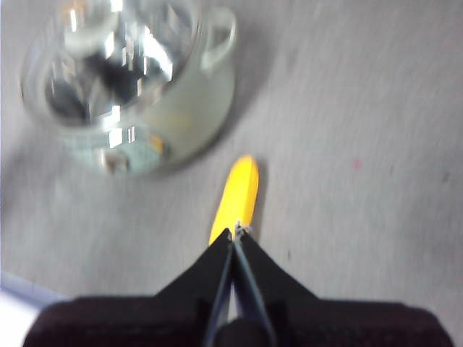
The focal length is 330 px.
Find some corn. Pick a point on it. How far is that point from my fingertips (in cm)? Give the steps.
Where the fingertips would meet: at (236, 235), depth ≈ 13.4 cm
Corn: at (237, 196), depth ≈ 36.8 cm
Ahead = object depth − fingertip depth = 36.8 − 13.4 = 23.4 cm
Right of the fingertips ≈ 0.1 cm
Down from the fingertips ≈ 0.1 cm
Distance = √(ahead² + right² + down²) = √(23.4² + 0.1² + 0.1²) = 23.4 cm
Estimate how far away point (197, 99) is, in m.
0.37
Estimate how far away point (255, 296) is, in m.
0.08
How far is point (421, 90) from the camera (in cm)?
38.9
